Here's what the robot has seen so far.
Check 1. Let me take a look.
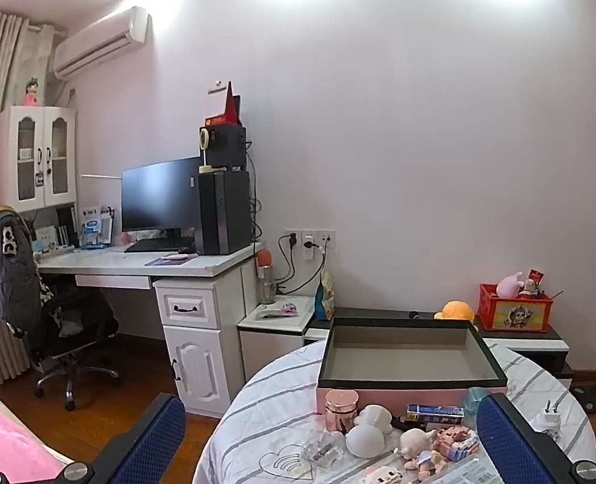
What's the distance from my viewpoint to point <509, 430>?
Depth: 0.08 metres.
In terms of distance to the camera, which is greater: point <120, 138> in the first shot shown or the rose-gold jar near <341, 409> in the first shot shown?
Looks like point <120, 138> in the first shot shown.
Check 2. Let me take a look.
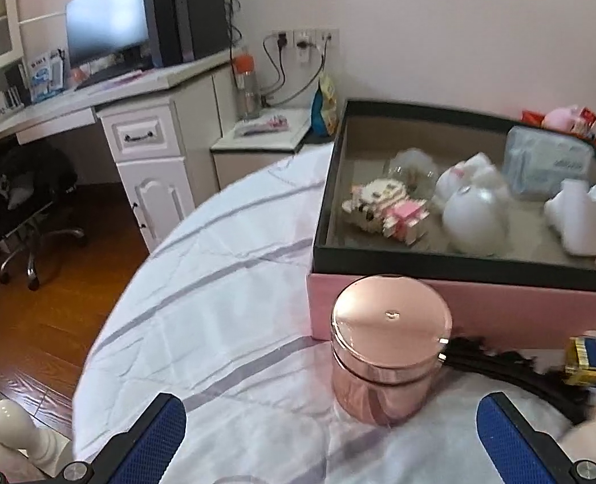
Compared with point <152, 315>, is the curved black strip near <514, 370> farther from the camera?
Nope
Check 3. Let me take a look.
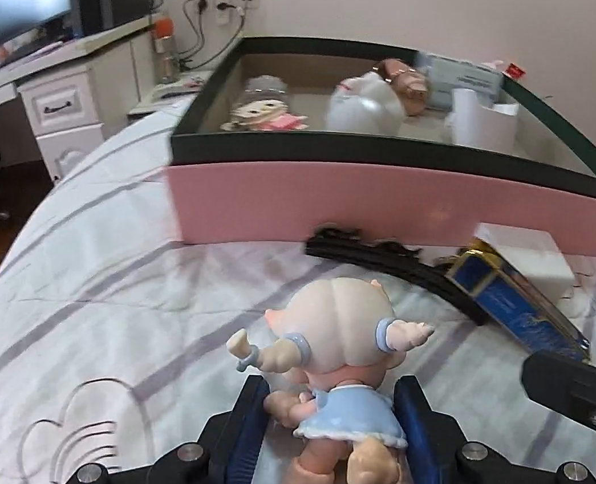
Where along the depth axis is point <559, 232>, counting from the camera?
0.17 metres from the camera.
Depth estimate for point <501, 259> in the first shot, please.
It's roughly 1.52 metres from the lens.
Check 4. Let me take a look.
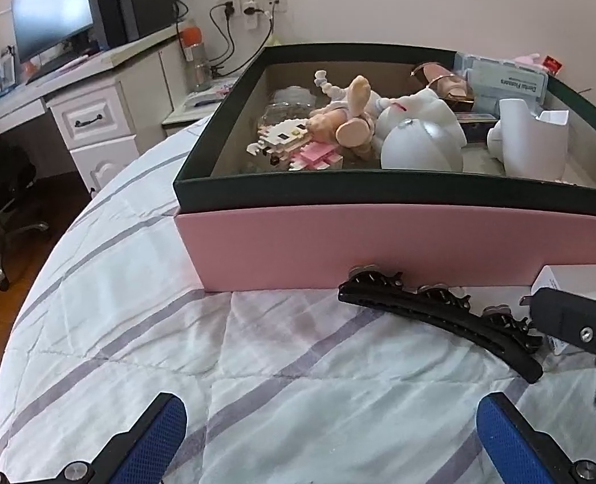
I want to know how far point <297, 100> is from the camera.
It's 0.25 metres away.
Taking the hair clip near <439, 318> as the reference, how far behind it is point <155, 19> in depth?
0.84 metres, approximately.
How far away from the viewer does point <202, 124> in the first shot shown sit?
Point <202, 124> in the first shot shown sits about 1.83 metres away.
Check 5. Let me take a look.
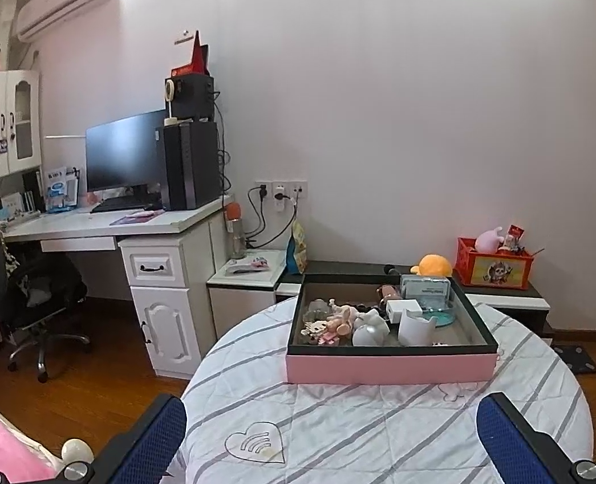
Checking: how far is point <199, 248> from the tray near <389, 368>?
That's roughly 1.12 metres.
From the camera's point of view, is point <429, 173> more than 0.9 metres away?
Yep
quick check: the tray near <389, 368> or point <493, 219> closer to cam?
The tray near <389, 368>, it seems.
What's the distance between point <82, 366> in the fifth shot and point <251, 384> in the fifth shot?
Straight line: 1.62 metres.
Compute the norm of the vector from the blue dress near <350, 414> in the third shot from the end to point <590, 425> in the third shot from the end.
It comes to 0.07 metres.
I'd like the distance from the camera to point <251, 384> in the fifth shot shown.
Its depth is about 0.43 metres.
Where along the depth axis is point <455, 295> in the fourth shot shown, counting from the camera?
Estimated at 0.14 metres.
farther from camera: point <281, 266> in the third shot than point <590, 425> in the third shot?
Yep
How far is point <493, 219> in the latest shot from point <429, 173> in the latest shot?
They're about 0.39 metres apart.
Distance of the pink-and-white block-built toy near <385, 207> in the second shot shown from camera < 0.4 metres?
Yep
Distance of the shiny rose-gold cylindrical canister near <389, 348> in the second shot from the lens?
That's 0.11 metres.
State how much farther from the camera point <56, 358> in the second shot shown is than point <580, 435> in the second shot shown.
About 0.92 metres.
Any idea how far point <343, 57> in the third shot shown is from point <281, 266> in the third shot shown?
The distance is about 0.26 metres.
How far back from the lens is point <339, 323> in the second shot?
Somewhere near 0.12 metres.
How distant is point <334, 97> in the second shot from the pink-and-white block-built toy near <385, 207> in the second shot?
1.11 metres
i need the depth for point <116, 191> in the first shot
I'd say 2.07 metres.
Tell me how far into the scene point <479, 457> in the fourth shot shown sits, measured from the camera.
I'd estimate 0.09 metres.
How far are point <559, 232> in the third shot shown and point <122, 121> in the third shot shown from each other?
Around 1.19 metres, point to point.
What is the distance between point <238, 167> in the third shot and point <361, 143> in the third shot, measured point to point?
Around 0.05 metres.
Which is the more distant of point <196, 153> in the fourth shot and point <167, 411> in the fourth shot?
Point <196, 153> in the fourth shot, it's more distant.
